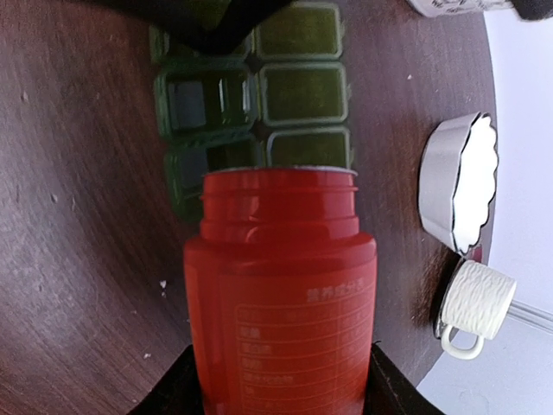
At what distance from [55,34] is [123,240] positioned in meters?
0.093

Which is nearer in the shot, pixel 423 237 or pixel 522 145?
pixel 423 237

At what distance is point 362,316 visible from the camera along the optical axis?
0.219 feet

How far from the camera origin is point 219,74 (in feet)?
0.377

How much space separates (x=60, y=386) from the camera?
0.103 meters

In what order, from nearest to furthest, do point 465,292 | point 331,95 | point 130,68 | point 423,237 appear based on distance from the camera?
point 130,68, point 331,95, point 423,237, point 465,292

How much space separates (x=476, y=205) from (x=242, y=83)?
0.298 m

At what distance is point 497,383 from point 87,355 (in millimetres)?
686

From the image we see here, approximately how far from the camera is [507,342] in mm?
475

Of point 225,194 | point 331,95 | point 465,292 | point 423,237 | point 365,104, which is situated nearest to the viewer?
point 225,194

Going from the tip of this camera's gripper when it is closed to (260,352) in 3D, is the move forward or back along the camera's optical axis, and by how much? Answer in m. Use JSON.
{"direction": "back", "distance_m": 0.033}

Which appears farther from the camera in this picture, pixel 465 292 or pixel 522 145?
pixel 522 145

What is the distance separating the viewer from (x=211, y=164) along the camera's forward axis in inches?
5.02

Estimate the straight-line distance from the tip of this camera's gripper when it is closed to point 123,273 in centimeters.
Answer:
8.1

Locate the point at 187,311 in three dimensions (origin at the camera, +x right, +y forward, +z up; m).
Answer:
(-0.049, 0.140, -0.055)

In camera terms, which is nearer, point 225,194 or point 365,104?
point 225,194

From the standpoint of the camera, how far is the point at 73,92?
9.0 cm

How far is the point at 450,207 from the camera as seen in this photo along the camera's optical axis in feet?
0.675

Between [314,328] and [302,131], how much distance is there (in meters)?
0.089

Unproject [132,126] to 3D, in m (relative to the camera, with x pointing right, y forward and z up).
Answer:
(-0.061, 0.108, 0.033)

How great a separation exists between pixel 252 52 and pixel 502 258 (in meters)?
0.671

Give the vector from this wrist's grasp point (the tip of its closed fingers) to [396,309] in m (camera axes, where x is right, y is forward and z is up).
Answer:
(0.118, 0.184, -0.053)

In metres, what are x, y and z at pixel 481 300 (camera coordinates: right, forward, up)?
(0.257, 0.301, -0.122)

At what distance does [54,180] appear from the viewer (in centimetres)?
9.3

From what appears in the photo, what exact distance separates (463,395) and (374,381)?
1.936 ft

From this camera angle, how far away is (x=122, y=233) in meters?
0.114

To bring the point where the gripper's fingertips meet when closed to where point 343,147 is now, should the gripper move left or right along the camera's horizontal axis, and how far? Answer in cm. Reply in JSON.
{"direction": "right", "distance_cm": 2.8}
